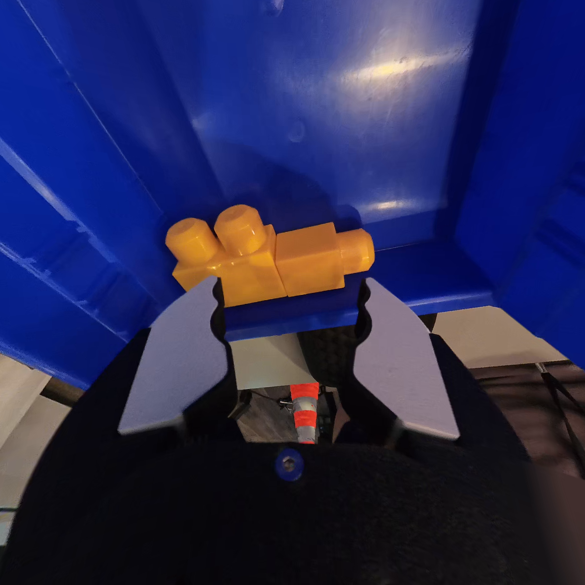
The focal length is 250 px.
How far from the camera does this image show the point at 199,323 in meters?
0.091

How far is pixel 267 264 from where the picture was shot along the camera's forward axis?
14.5cm

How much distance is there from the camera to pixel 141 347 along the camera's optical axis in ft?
0.264

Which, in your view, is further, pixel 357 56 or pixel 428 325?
pixel 428 325

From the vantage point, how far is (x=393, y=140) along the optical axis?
0.127 meters

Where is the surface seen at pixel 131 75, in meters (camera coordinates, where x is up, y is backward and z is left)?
(0.096, -0.108, 0.071)

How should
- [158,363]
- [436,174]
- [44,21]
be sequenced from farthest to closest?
[436,174] → [44,21] → [158,363]

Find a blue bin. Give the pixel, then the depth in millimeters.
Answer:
(285, 94), 113 millimeters

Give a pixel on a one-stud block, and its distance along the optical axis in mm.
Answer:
(312, 262), 145 mm

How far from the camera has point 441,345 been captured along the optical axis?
8.4 cm

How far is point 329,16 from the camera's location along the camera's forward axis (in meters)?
0.096

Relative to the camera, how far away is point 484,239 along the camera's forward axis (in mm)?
141

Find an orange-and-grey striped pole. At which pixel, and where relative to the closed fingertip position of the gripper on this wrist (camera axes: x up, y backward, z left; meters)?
[303,411], offset (-0.570, -1.015, -0.055)

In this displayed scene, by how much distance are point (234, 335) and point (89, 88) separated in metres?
0.144

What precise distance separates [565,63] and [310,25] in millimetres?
92

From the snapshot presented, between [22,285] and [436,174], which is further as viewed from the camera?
[436,174]

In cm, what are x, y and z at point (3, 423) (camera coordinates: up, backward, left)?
(-85.2, -160.2, 188.4)

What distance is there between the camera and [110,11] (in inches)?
3.71

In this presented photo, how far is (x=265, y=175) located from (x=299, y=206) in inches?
1.05

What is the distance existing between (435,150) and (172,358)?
0.158 m

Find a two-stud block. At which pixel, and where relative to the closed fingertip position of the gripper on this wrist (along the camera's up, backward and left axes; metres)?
(228,253), offset (0.015, -0.001, 0.037)
